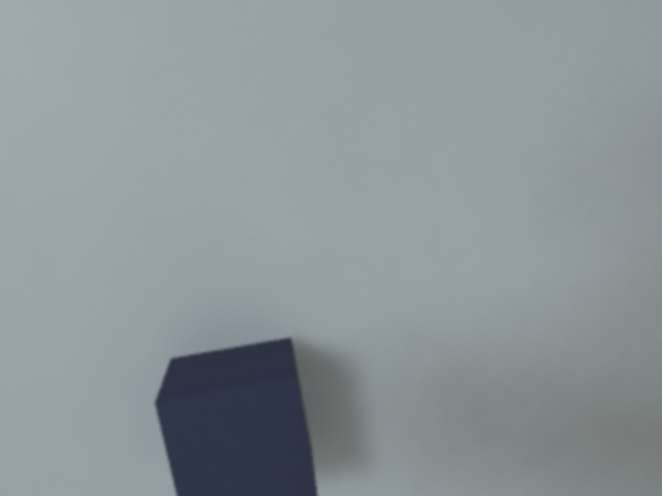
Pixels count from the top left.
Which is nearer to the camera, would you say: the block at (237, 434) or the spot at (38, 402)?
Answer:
block at (237, 434)
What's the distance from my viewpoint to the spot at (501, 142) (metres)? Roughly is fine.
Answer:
0.28
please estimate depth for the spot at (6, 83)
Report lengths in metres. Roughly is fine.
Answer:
0.26
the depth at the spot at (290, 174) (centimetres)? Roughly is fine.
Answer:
27
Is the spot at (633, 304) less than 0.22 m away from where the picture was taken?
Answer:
Nope
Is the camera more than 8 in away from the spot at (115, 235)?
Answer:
Yep
